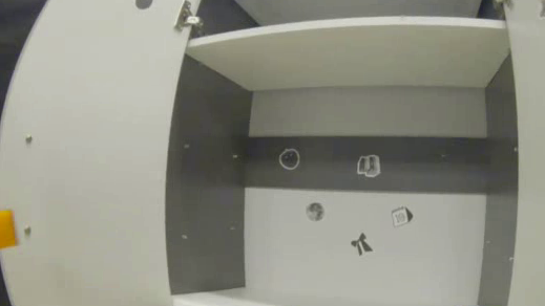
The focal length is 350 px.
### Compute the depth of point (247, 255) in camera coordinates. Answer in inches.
~29.7 inches

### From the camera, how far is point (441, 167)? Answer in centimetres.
~59.6 centimetres

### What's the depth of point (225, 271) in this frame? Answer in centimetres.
~66.6 centimetres

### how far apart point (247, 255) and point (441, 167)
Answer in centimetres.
~48.9 centimetres

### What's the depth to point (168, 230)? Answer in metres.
~0.516 metres

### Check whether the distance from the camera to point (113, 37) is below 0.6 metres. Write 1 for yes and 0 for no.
1

